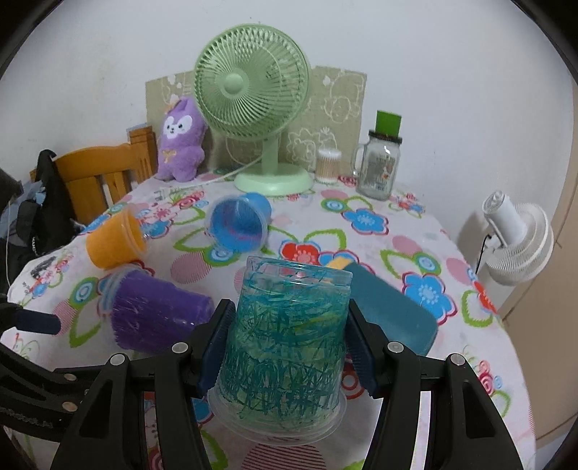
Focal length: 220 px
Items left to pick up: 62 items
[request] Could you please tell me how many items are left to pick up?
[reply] 62 items
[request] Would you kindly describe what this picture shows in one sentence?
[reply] A black gripper is around a clear container with teal contents at a table with a colorful floral cloth, where other colorful objects, a plush toy and a green fan also sit.
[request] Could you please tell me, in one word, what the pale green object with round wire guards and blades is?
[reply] Fan
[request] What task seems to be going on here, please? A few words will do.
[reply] Gripping a teal-filled clear container
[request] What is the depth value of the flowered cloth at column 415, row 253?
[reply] 30 centimeters
